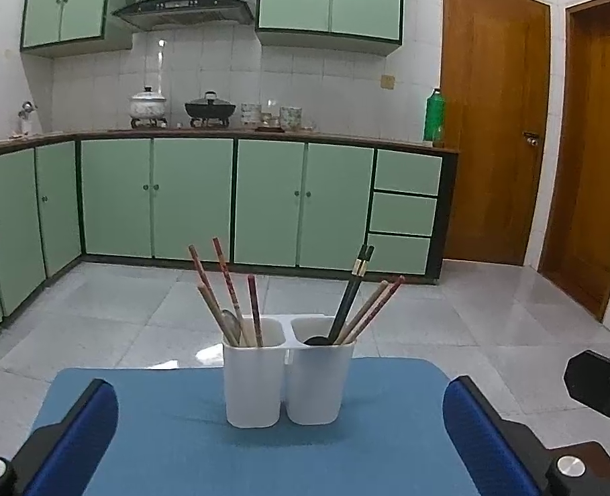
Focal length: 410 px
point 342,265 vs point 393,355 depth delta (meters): 0.68
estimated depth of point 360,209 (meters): 2.14
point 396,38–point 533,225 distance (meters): 1.67
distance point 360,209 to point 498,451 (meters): 2.09
